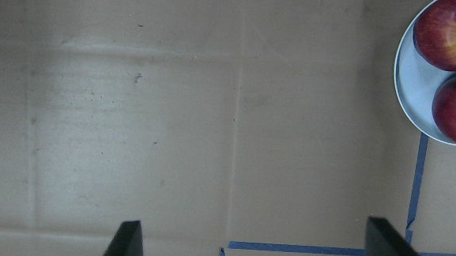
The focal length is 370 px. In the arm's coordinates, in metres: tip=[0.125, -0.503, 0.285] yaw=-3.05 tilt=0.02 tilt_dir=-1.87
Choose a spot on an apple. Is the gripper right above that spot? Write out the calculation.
Apple: at (445, 28)
Where the gripper would land: (235, 124)
Offset right in the image: about 0.206 m
Offset up in the image: about 0.102 m
Image right, in the arm's axes = (cos(yaw), sin(yaw)) = (cos(-3.05), sin(-3.05)) = (-0.996, -0.091)
Image up, in the arm's axes = (-sin(yaw), cos(yaw)) = (0.091, -0.996)
Move = offset right * image right + offset up * image up = 0.206 * (-0.996, -0.091) + 0.102 * (0.091, -0.996) = (-0.196, -0.120) m
Target = tip + move = (0.125, -0.503) + (-0.196, -0.120) = (-0.071, -0.623) m
Length of the move = sqrt((-0.196)^2 + (-0.120)^2) = 0.230 m
Lined up (within 0.02 m)? 0.230 >= 0.02, so no
